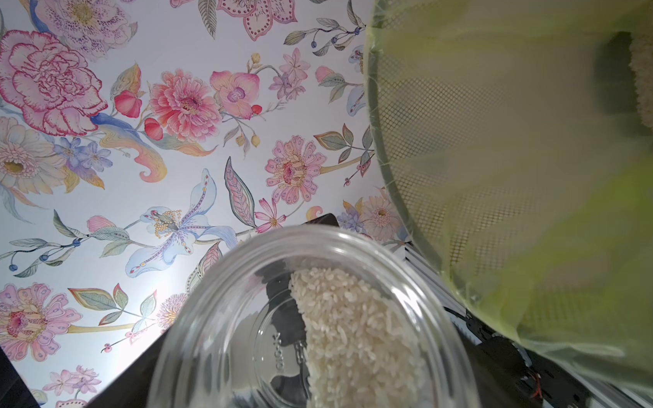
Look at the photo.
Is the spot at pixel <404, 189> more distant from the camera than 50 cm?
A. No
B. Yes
A
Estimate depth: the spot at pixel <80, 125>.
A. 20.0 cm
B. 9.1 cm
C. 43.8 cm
C
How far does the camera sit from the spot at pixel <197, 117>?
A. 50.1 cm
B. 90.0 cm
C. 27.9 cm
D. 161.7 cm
A
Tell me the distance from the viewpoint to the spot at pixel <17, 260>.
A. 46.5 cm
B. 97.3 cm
A
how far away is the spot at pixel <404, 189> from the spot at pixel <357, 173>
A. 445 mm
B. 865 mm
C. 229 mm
A
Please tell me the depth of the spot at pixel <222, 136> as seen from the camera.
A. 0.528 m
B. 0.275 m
A
